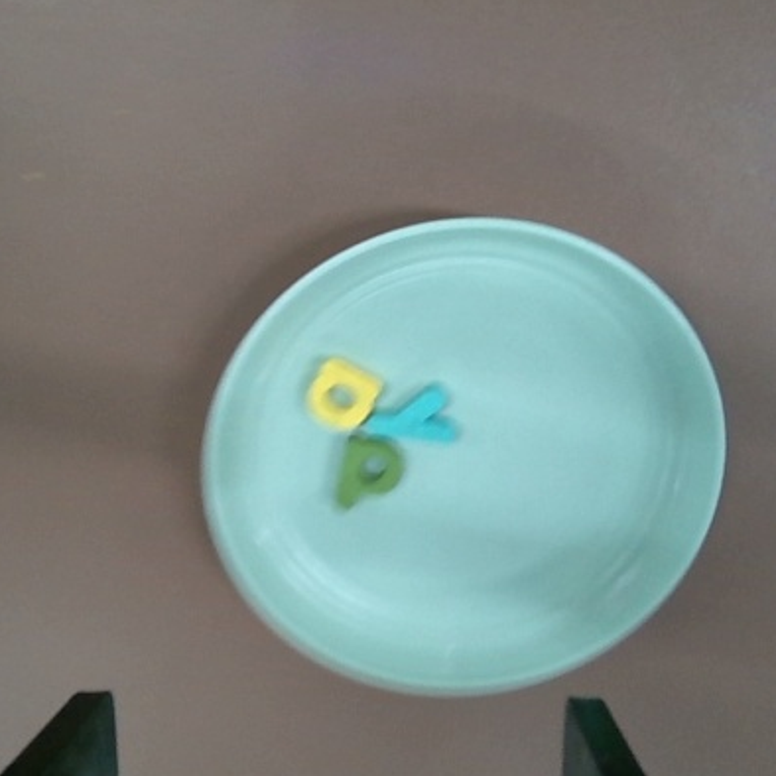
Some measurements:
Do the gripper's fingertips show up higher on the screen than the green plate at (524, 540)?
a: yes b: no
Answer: b
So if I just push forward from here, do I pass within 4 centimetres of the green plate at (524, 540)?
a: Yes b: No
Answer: b
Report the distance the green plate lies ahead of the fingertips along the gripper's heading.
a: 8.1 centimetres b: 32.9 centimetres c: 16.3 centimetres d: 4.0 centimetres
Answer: c
